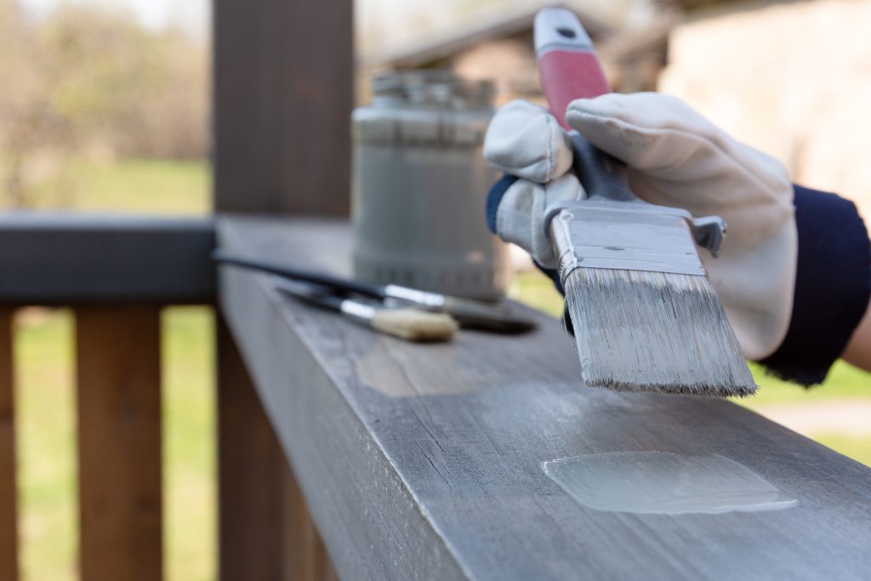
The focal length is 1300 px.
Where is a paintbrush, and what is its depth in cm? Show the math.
Pixel: (631, 257)
Endpoints: (537, 14), (684, 393)
Apparent size = sqrt((684 - 537)^2 + (393 - 14)^2) = 407 px
True size ≈ 14.0 cm
Distance = focal length * true size / apparent size = 1300 * 14.0 / 407 = 44.7 cm
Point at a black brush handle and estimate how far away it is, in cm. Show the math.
Pixel: (302, 276)
Endpoints: (212, 253), (386, 295)
Apparent size = sqrt((386 - 212)^2 + (295 - 253)^2) = 179 px
True size ≈ 8.8 cm
Distance = focal length * true size / apparent size = 1300 * 8.8 / 179 = 63.9 cm
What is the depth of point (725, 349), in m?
0.443
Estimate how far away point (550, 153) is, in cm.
49.3
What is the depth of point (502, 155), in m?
0.510
